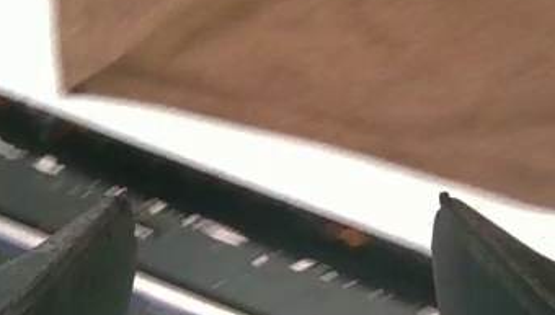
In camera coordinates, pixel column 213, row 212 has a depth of 11.2 inches.
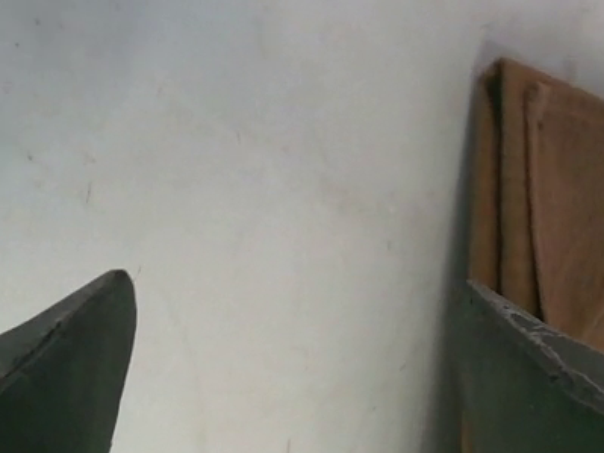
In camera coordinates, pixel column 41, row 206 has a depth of 7.1 inches.
